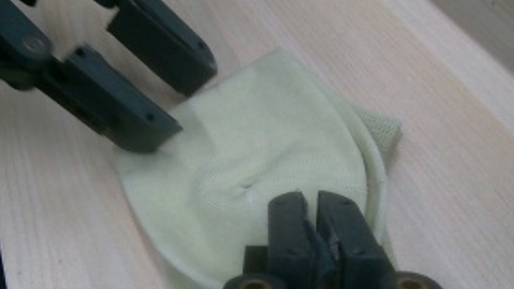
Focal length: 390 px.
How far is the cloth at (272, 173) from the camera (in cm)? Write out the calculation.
Actual size ≈ 9.2 cm
Endpoints: (148, 234), (385, 118)
Size in the image = √((385 - 148)² + (234 - 118)²) = 264 px
Depth = focal length · actual size / size in the image = 390 · 9.2 / 264 = 13.6 cm
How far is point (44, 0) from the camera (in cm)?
21.1
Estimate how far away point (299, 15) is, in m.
0.18
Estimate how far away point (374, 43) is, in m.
0.17
